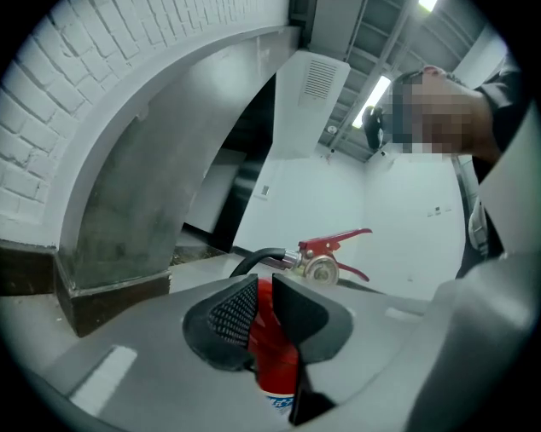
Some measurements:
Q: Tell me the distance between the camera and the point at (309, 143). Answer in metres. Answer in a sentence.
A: The range from the camera to the point at (309, 143) is 2.49 metres.
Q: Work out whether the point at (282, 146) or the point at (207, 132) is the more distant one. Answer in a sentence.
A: Measured from the camera, the farther of the point at (282, 146) and the point at (207, 132) is the point at (282, 146).
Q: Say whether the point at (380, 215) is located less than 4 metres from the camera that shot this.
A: yes
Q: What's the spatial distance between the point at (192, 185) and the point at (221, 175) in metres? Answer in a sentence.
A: The distance of the point at (192, 185) from the point at (221, 175) is about 2.88 metres.
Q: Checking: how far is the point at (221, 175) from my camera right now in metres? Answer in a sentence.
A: The distance between the lens and the point at (221, 175) is 3.05 metres.
